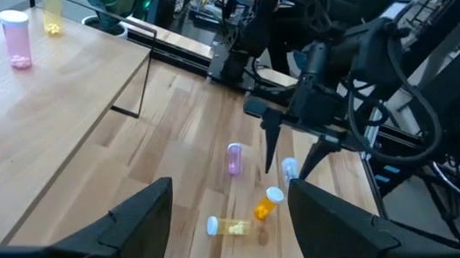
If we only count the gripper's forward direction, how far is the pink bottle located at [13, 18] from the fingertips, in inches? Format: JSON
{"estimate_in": 9.2}
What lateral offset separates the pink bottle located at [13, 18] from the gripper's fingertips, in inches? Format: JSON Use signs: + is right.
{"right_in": -8.8}
